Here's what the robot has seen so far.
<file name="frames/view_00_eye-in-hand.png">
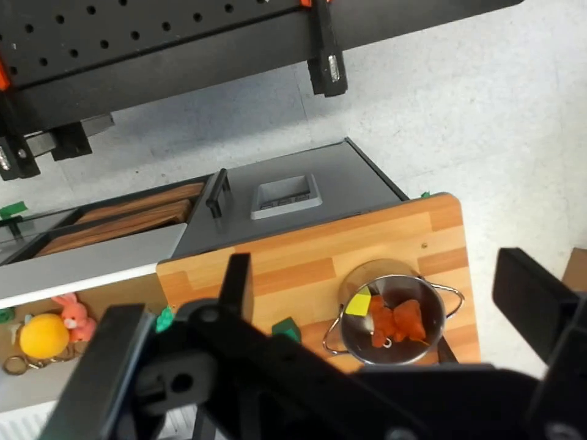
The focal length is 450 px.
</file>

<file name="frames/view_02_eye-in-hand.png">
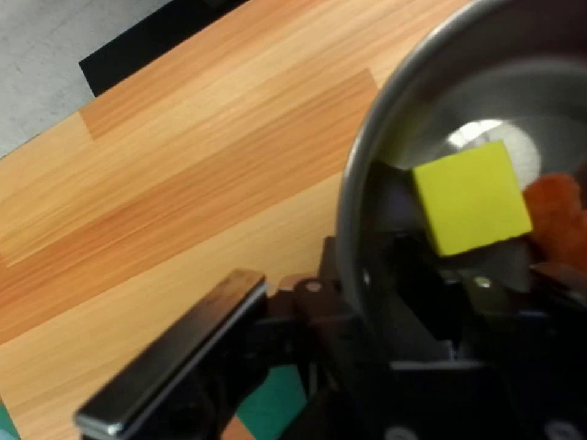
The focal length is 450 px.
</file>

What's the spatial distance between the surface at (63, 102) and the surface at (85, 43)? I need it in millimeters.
approximately 113 mm
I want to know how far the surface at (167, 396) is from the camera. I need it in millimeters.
approximately 81 mm
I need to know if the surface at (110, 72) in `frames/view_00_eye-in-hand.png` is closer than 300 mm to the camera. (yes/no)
no
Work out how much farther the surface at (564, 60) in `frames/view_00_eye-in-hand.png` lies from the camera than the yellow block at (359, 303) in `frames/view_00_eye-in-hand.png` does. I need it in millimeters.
approximately 428 mm
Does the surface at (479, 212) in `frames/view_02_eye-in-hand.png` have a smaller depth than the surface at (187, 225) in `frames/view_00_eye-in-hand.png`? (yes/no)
yes
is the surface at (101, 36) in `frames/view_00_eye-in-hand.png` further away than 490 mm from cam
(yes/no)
no
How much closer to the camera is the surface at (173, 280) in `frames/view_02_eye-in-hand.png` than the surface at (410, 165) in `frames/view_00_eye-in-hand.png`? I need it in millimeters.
861 mm
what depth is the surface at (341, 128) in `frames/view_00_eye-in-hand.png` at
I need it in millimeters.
approximately 1043 mm
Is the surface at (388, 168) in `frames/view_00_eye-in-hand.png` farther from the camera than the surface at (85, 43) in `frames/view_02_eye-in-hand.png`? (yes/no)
yes
